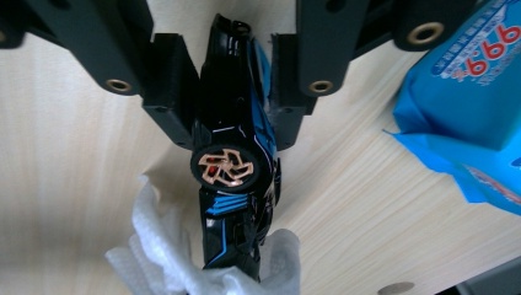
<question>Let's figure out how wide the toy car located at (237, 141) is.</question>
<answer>2.7cm.</answer>
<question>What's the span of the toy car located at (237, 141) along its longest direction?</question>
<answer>8.9cm.</answer>
